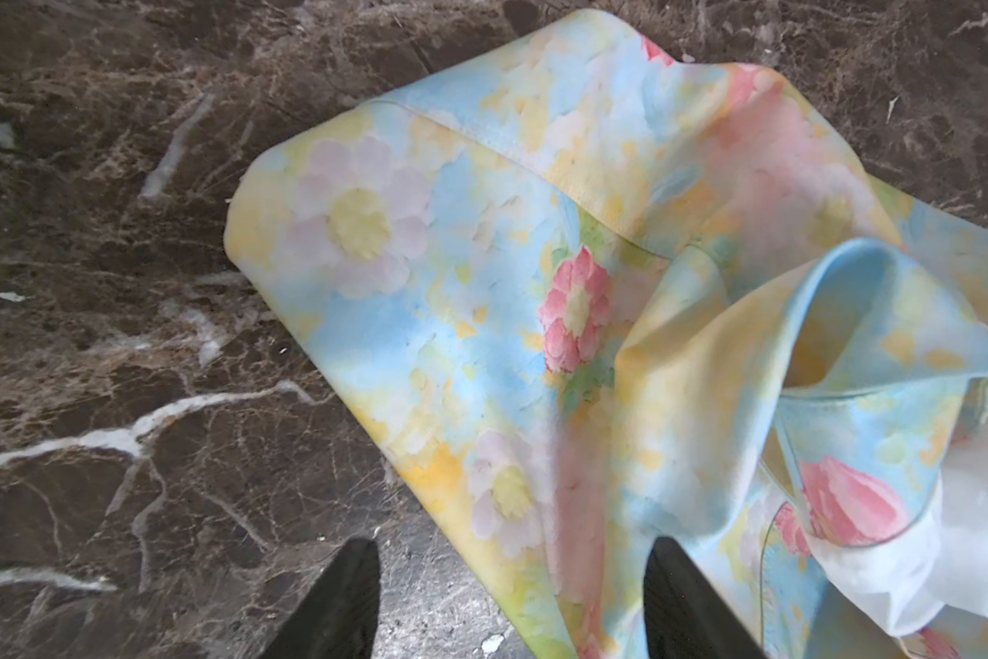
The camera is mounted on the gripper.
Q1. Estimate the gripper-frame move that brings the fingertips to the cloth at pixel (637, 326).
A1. Right 4.8 cm, up 0.1 cm, forward 8.8 cm.

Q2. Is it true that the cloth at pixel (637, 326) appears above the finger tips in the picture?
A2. Yes.

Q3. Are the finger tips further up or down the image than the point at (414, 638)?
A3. Up.

